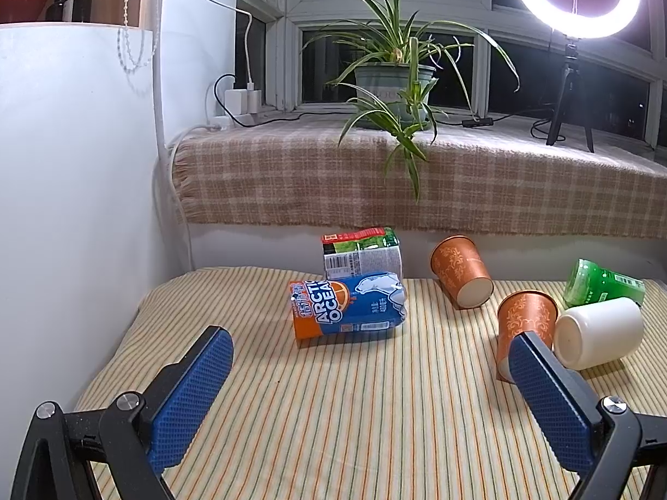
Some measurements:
If your gaze crosses the photo side to side and lands on the white cup located at (595, 333) earlier than the orange cup located at (455, 259), which edge is it heading toward, right or left?
left
Suppose a fan blew on the white cup located at (595, 333) from the side that faces away from the centre of the picture. Which way would it get pushed, left or right?
left
Suppose the picture is rotated 270 degrees clockwise. Is the orange cup located at (455, 259) then in the top or bottom half?
top
A robot ignoring depth compares the image sizes of the white cup located at (595, 333) and the orange cup located at (455, 259). Would it underestimate or overestimate the true size of the white cup located at (595, 333) relative to the orange cup located at (455, 259)?
overestimate
